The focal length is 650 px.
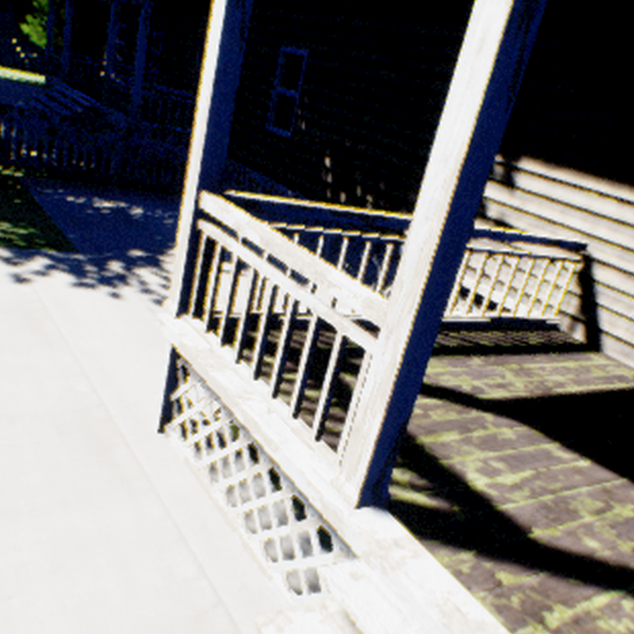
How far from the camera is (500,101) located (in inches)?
108

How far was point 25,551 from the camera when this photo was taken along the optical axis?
3.90 metres

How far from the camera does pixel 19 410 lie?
5.38m

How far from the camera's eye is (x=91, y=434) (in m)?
5.29

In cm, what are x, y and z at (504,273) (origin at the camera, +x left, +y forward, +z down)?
(-249, 879, -55)

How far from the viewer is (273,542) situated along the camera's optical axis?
178 inches

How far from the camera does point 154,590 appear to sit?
12.6 ft

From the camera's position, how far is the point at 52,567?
12.6 feet

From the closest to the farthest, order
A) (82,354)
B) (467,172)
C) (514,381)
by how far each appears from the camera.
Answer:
(467,172) < (514,381) < (82,354)

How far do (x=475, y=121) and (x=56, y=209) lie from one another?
1047 cm

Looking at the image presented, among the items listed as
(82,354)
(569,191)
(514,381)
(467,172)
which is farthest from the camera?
(569,191)

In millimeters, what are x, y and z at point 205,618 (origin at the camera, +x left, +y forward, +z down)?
(658, 3720, 1790)

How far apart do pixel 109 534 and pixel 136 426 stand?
1452 mm

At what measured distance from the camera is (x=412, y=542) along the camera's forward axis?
311cm

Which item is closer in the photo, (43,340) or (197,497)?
(197,497)

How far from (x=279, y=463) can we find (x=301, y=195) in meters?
9.60

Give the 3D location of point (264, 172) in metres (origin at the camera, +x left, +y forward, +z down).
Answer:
(1.08, 13.99, -2.94)

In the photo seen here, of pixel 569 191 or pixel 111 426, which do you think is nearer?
pixel 111 426

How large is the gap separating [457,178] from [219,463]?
289 cm

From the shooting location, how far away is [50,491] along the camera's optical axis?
4.49 m

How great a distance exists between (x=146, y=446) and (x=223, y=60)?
9.79 feet

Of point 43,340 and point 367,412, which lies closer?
point 367,412

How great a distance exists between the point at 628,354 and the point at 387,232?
4.52m
